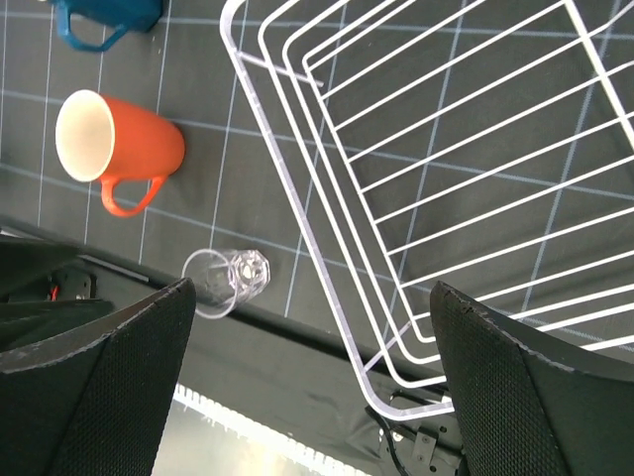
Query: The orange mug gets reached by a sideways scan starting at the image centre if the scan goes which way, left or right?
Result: left
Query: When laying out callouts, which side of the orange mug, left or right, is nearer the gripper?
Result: right
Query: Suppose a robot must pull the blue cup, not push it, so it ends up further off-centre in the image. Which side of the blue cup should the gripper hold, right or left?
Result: left
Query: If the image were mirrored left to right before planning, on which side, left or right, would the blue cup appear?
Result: right
